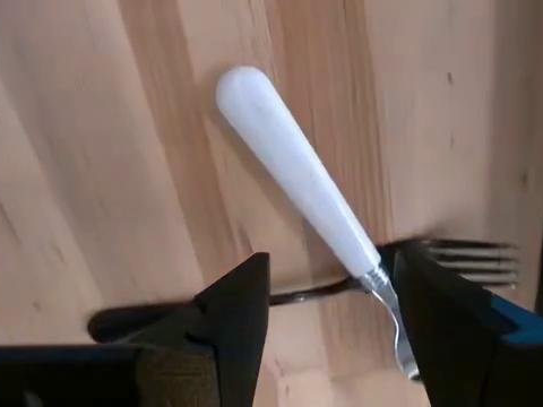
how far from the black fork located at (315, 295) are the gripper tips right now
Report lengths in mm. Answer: 51
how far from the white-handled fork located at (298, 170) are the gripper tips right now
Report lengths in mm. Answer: 38
